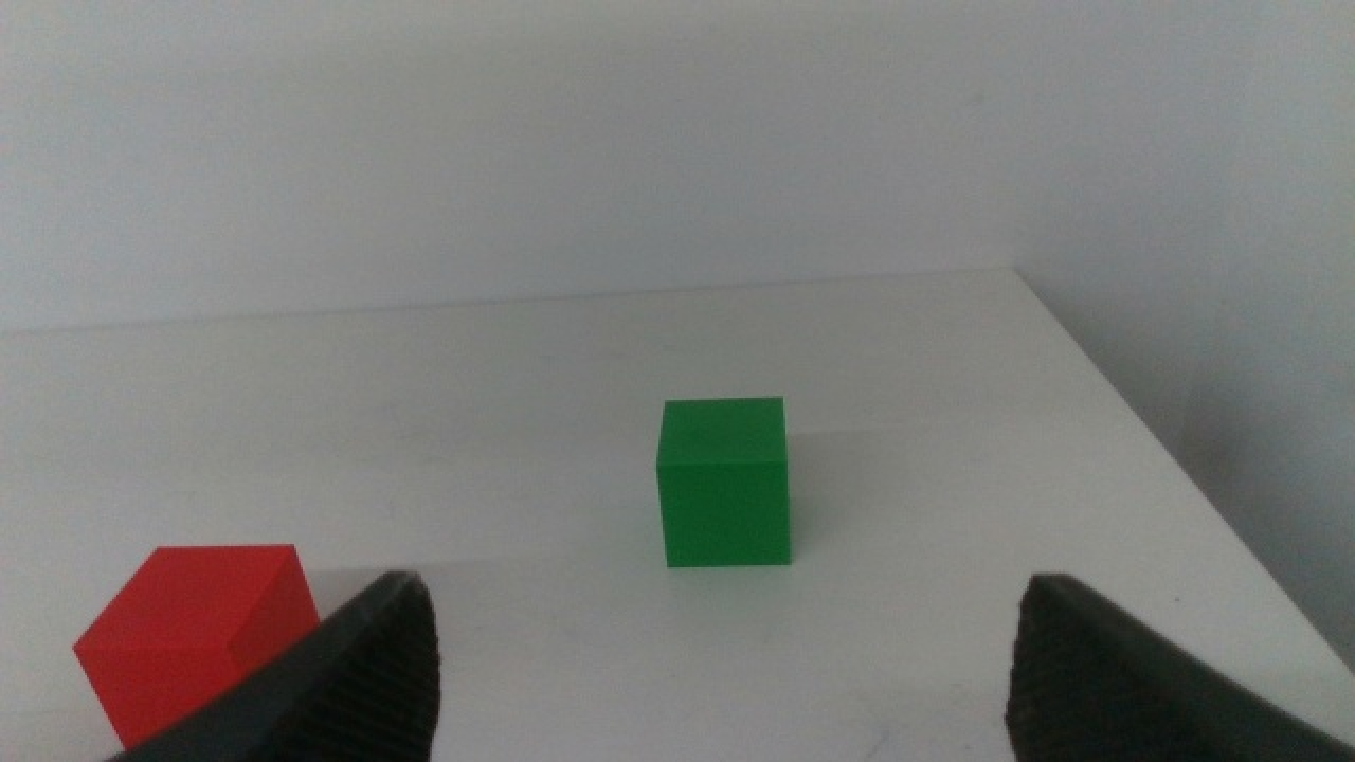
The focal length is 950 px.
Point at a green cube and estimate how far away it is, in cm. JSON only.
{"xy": [723, 437], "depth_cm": 37.5}
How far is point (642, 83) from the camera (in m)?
0.583
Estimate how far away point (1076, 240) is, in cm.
63.3
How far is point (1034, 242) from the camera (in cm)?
63.3
